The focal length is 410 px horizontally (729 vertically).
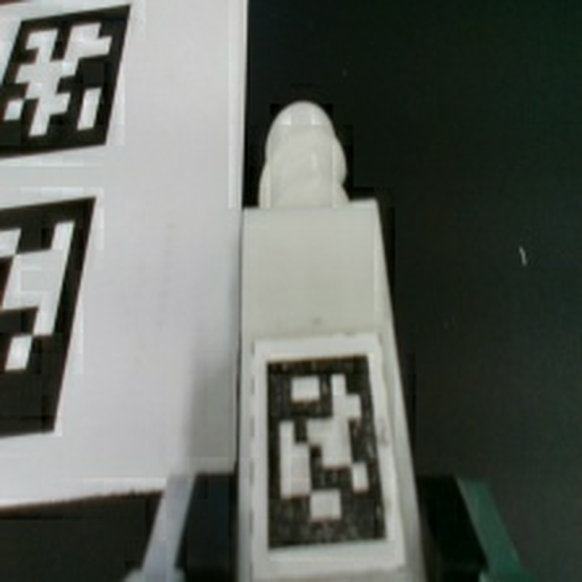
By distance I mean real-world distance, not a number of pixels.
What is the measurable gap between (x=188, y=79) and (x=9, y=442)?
0.09 metres

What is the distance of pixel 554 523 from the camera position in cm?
9.6

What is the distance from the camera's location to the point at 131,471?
0.10 m

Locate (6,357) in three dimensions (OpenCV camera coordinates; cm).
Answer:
(-8.3, 1.1, 11.8)

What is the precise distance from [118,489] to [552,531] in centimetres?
10.4

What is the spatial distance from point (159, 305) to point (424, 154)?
0.09 meters

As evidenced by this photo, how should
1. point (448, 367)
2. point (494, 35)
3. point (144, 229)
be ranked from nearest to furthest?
1. point (448, 367)
2. point (144, 229)
3. point (494, 35)

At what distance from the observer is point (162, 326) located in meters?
0.12

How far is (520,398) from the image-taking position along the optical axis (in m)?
0.11

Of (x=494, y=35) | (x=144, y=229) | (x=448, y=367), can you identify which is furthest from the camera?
(x=494, y=35)

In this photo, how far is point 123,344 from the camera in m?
0.12

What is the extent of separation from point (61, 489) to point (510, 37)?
171mm

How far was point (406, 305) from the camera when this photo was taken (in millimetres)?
118

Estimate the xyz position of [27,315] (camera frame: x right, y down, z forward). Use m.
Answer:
(-0.080, 0.005, 0.123)

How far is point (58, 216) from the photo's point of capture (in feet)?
0.44

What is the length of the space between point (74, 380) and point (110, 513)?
2.6cm

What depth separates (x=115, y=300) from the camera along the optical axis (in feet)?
0.40

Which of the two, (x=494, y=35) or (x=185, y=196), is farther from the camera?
(x=494, y=35)

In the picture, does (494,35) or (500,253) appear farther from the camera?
(494,35)

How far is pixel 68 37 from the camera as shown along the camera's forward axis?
0.17 m

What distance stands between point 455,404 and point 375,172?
50 millimetres

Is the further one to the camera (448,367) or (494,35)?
(494,35)

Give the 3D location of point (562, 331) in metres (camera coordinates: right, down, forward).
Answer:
(0.073, 0.007, 0.113)
